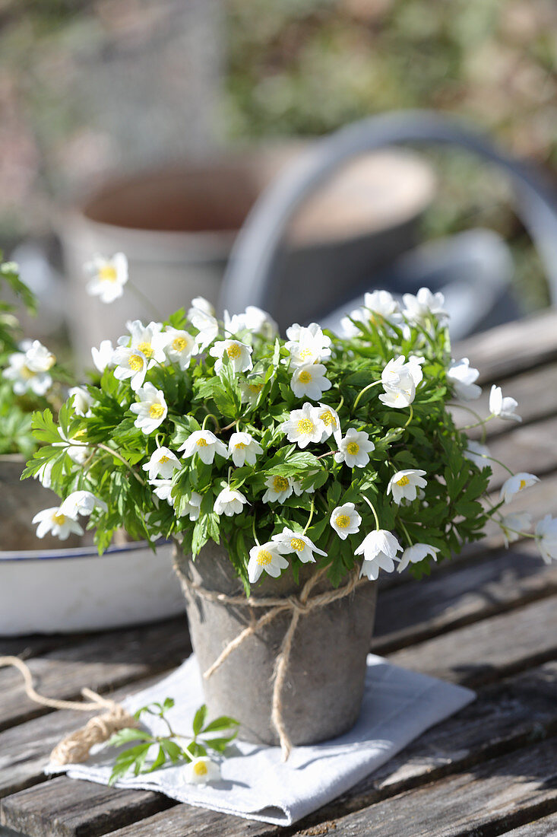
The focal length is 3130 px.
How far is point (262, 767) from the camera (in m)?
1.767
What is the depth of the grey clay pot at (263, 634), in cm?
175.4
